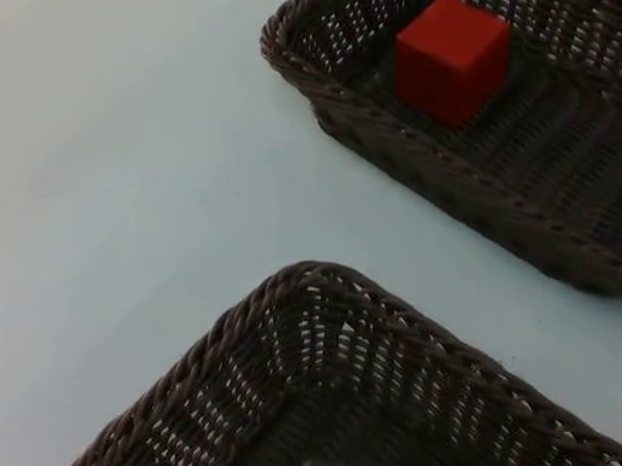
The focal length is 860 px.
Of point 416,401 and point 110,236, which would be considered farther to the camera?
point 110,236

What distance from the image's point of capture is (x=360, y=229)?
52.4cm

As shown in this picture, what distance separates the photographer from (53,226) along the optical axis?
0.53m

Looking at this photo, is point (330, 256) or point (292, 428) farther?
point (330, 256)

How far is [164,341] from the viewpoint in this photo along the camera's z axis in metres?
0.48

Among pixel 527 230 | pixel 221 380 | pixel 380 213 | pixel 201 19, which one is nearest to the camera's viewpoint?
pixel 221 380

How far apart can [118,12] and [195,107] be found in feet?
0.38

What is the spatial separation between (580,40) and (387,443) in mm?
298

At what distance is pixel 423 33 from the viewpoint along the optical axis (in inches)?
20.59

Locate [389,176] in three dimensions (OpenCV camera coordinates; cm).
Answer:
(4.9, -3.5, 54.8)

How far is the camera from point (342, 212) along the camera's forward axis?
0.53 meters

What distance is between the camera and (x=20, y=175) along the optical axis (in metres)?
0.56

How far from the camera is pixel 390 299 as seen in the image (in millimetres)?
418

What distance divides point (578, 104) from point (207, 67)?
9.86 inches

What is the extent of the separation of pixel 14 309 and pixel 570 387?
0.31 m

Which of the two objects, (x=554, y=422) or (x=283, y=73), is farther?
(x=283, y=73)

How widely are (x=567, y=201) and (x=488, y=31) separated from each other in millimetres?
110

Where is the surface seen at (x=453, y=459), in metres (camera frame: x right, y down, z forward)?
(0.070, 0.111, 0.419)

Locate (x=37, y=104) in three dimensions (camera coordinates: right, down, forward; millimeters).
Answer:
(-184, -86, 595)

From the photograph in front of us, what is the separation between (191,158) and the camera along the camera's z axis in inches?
22.14

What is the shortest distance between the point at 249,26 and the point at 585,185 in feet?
0.88

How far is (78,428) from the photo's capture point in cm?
45.1

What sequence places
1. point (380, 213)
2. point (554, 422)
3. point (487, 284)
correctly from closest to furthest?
point (554, 422), point (487, 284), point (380, 213)
